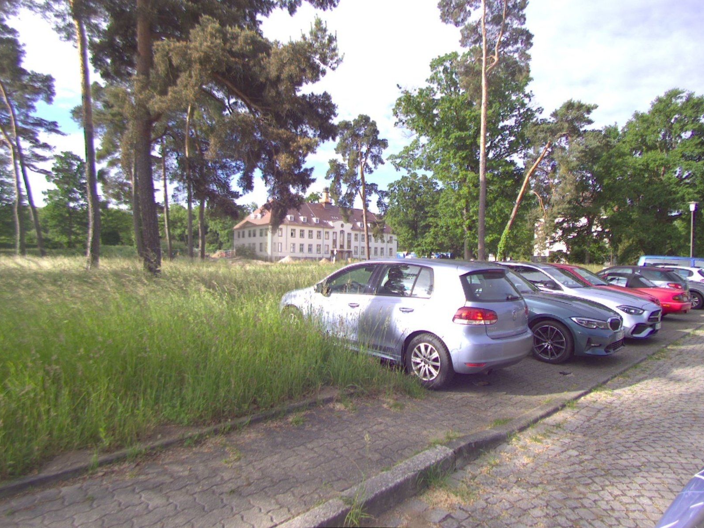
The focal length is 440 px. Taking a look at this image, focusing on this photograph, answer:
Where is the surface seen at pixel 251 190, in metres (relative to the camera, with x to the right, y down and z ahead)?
(-3.12, -2.19, 13.59)

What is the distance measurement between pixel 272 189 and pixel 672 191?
69.0 metres

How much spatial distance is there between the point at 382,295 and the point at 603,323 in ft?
11.2

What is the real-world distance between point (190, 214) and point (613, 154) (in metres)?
53.4

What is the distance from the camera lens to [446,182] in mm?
53116

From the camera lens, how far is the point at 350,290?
611 centimetres

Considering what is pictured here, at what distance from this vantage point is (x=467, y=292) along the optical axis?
196 inches

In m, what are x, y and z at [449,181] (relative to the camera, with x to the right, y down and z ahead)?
(11.97, -9.80, 53.32)

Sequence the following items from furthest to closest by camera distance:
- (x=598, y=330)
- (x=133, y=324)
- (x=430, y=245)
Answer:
(x=430, y=245) > (x=598, y=330) > (x=133, y=324)

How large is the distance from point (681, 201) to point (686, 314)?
2282 inches

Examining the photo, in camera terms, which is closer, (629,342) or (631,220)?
(629,342)

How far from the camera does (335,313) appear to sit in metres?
5.63

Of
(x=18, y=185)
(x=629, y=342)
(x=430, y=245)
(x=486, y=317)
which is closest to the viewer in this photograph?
(x=486, y=317)

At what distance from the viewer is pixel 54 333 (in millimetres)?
3886

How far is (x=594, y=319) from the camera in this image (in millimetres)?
6434

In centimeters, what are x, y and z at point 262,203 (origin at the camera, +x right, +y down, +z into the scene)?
(-190, -123, 932)

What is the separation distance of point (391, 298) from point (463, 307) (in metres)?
1.00

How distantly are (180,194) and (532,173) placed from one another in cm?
4924

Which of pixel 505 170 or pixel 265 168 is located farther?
pixel 505 170

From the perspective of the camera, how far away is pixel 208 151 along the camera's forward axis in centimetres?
769

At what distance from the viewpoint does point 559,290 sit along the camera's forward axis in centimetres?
767

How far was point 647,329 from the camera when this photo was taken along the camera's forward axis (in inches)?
323
